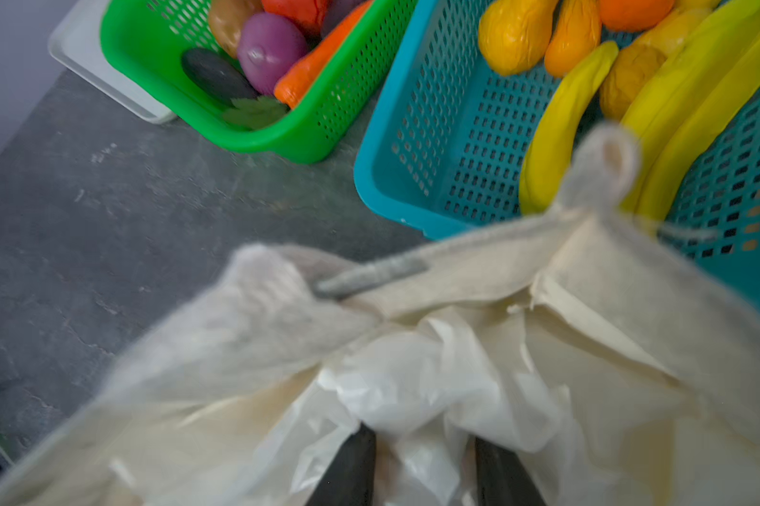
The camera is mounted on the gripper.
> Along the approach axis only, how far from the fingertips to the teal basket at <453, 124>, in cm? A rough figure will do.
28 centimetres
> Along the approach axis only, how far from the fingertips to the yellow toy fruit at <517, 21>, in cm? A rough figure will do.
27 centimetres
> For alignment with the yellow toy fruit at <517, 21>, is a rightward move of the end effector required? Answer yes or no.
yes
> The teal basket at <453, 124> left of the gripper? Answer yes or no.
no
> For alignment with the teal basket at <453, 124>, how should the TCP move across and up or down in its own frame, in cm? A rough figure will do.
3 centimetres right; 5 centimetres up
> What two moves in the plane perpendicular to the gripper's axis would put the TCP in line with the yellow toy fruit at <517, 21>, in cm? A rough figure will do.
8 centimetres right; 13 centimetres up
